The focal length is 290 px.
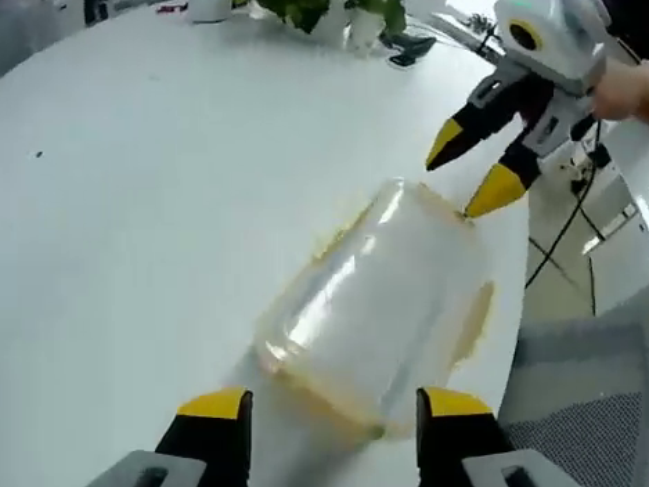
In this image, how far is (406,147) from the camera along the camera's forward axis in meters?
0.391

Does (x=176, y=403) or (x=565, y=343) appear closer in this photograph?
(x=176, y=403)

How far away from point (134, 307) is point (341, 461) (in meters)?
0.190

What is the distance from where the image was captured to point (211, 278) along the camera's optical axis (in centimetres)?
21.8

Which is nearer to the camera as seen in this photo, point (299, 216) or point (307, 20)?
point (299, 216)

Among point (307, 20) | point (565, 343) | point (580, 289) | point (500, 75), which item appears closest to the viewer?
point (500, 75)

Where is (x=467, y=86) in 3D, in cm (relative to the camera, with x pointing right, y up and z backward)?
(40.9, 46.9, -70.0)

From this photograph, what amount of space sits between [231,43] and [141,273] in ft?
1.613

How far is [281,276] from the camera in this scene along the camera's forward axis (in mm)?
236

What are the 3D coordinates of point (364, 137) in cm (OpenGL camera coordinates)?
(5.2, 14.2, -37.4)

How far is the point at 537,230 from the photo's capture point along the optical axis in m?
1.833

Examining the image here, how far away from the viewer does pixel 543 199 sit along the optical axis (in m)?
2.144

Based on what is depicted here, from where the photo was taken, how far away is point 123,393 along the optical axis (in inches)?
5.94

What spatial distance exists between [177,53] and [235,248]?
1.435 feet

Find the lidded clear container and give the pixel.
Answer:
[375, 314]

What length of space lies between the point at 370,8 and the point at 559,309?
6.746ft

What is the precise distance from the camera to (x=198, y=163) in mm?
276

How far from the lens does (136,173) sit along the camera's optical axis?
250 mm
